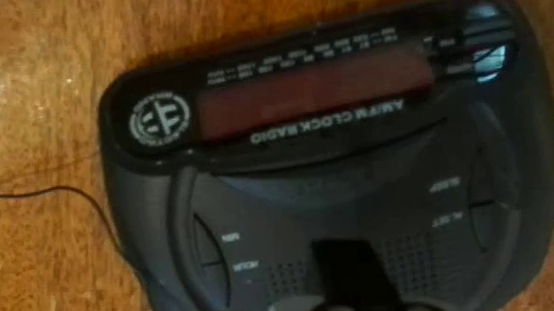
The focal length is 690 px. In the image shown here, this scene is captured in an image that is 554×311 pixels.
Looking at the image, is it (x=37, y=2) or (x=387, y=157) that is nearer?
(x=387, y=157)

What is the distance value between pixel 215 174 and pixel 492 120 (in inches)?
3.06

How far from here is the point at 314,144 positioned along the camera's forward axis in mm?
194

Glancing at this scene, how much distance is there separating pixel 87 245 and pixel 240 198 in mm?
83

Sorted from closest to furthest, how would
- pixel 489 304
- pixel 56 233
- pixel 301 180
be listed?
pixel 301 180, pixel 489 304, pixel 56 233

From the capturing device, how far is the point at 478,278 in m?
0.208

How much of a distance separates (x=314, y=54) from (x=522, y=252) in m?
0.085

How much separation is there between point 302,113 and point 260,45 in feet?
0.092

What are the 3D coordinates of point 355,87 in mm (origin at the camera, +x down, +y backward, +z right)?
(-19, -200, 22)

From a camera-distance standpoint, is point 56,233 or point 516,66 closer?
point 516,66

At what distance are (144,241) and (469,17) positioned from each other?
0.374 feet

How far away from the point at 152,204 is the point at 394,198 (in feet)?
0.222

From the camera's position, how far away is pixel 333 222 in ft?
0.642

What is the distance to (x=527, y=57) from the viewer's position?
205mm

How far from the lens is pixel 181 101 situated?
0.202 m

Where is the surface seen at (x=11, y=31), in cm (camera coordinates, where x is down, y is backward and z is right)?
(-4.0, -22.2, -8.6)

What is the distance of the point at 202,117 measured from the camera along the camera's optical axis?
199 mm

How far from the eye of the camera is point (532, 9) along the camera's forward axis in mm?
234

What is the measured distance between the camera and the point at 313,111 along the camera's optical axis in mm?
198

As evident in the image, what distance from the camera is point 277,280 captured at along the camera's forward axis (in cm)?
20.1

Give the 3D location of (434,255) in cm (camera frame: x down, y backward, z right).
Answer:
(2.9, -20.3, 4.5)

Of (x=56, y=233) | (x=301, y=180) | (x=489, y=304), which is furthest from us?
(x=56, y=233)
